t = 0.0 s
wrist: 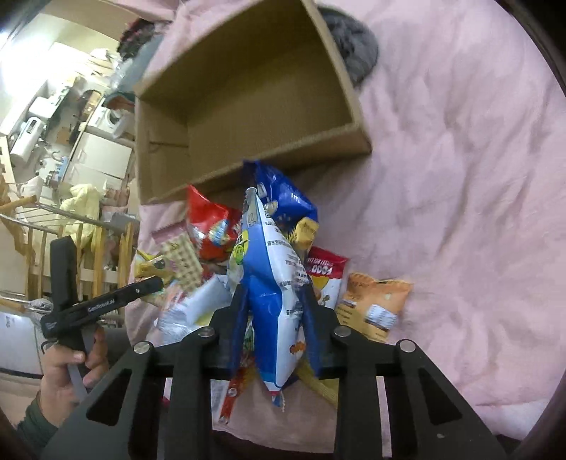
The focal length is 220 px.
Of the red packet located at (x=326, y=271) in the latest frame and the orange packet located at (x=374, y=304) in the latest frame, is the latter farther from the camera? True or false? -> False
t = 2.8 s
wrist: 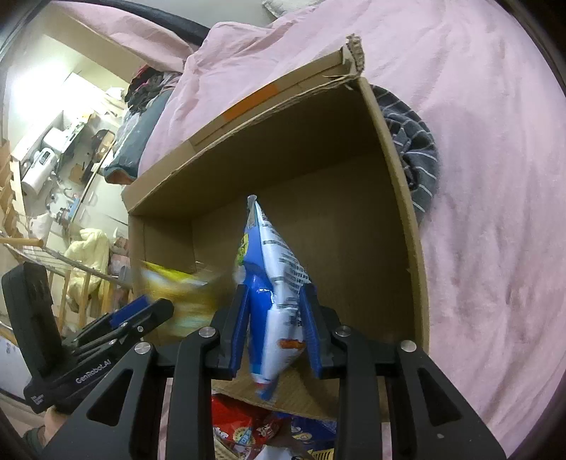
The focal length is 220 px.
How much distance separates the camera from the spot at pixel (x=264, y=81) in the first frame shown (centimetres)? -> Around 25 centimeters
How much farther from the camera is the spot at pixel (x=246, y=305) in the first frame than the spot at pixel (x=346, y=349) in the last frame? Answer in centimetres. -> 4 centimeters
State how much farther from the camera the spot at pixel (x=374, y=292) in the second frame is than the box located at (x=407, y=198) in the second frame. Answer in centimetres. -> Around 9 centimeters
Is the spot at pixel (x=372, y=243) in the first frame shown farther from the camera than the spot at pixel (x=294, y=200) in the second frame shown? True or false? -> False
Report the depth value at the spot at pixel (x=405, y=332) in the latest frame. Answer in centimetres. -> Around 14 centimeters
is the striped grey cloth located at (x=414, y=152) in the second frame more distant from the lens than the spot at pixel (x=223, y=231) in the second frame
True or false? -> False
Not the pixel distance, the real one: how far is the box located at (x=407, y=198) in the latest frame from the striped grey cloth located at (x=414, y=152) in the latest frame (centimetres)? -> Around 12 centimeters
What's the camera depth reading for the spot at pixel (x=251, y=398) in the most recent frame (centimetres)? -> Around 12 centimeters
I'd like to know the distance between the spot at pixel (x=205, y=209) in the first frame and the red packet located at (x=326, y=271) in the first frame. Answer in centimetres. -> Around 13 centimeters
